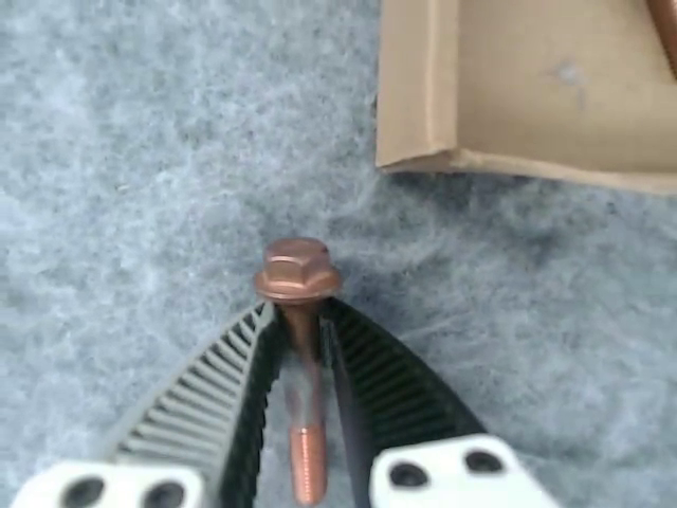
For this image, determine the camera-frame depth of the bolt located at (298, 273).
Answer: 11.1 cm
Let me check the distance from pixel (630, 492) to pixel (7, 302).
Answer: 19.0 cm
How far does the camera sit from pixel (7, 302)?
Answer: 11.9 cm
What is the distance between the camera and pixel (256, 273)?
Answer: 11.6 cm
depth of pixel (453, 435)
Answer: 8.1 cm
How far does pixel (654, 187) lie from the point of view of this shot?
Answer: 9.9 cm
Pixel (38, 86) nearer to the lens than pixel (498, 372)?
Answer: yes
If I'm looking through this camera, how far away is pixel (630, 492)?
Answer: 15.2 cm
